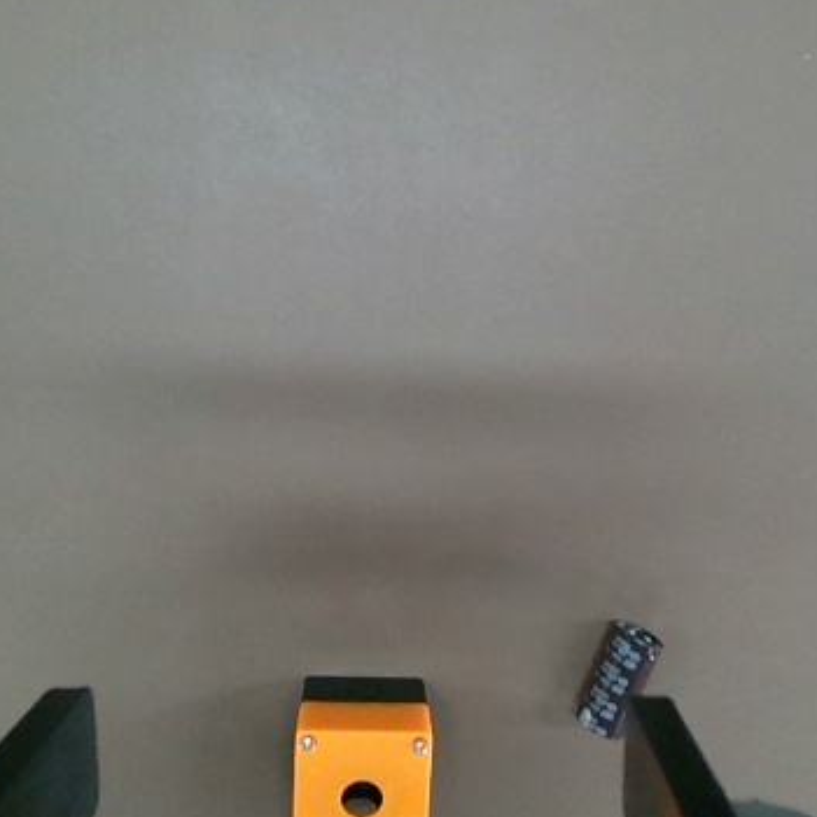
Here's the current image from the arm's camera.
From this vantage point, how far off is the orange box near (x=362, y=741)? ~47.1 cm.
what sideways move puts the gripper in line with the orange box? 2.1 cm left.
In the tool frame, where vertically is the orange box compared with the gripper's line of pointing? 15.9 cm down.
